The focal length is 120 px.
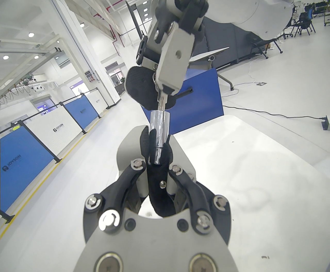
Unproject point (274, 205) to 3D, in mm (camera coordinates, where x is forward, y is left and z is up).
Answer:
(241, -244, -142)

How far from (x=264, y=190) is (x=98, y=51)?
8.233 metres

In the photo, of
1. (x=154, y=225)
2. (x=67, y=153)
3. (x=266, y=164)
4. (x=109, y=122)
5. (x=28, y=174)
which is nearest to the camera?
(x=154, y=225)

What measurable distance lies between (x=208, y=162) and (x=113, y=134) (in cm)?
283.5

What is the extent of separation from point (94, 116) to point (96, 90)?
4.873 ft

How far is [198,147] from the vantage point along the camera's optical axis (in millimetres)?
494

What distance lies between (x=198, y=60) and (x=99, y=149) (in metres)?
2.536

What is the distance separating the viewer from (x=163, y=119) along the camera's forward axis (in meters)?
0.117

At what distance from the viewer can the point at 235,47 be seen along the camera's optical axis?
330.8cm

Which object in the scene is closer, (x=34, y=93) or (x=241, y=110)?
(x=241, y=110)

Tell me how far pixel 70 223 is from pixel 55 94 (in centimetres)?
607.1

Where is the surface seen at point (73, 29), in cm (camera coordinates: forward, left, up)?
(389.7, 286.9, 371.1)

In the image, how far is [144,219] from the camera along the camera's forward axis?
0.060 metres

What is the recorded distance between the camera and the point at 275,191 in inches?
10.27

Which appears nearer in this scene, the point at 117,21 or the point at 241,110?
the point at 241,110

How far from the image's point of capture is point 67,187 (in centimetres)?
182.2

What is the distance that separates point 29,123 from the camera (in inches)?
100.09

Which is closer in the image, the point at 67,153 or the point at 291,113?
the point at 291,113

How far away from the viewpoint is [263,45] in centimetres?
316.4

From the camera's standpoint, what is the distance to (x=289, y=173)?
27.5 cm

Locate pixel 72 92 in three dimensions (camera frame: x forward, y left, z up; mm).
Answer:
(5464, 3903, 2086)

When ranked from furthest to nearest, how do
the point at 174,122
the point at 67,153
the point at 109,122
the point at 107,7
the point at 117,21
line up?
the point at 117,21 → the point at 107,7 → the point at 109,122 → the point at 67,153 → the point at 174,122

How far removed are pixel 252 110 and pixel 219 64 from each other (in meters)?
2.891
